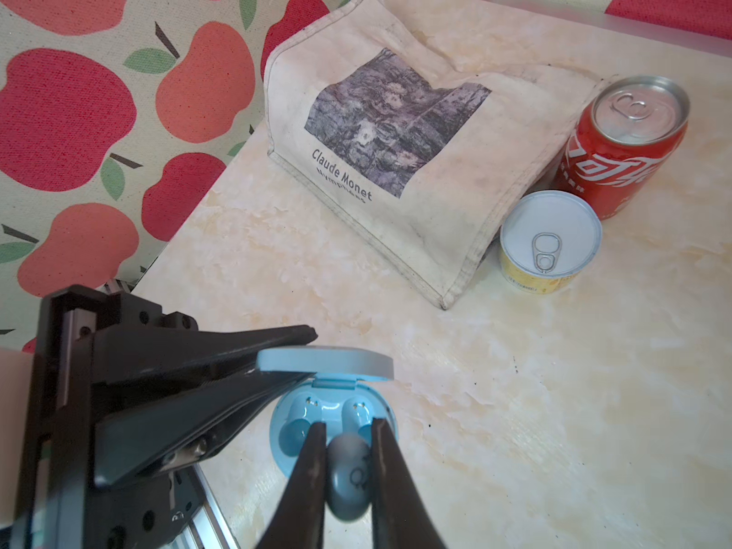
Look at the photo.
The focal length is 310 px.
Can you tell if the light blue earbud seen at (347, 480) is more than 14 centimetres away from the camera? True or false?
false
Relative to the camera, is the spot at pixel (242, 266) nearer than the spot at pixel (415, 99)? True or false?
false
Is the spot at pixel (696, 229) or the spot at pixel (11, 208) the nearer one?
spot at pixel (696, 229)
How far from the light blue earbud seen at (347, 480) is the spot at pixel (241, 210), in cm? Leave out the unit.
46.7
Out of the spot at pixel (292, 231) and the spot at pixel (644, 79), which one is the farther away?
spot at pixel (292, 231)
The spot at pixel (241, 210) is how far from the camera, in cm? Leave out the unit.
48.0
